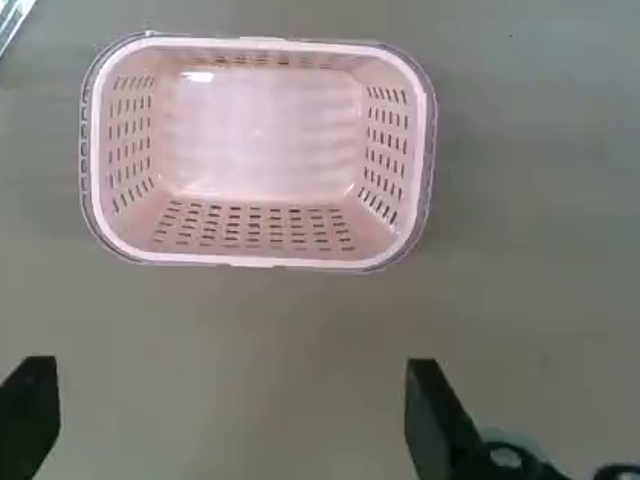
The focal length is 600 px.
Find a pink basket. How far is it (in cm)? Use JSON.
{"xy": [239, 152], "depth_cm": 67.4}
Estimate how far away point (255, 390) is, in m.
0.732
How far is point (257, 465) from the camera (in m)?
0.749
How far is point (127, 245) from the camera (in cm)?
51.8
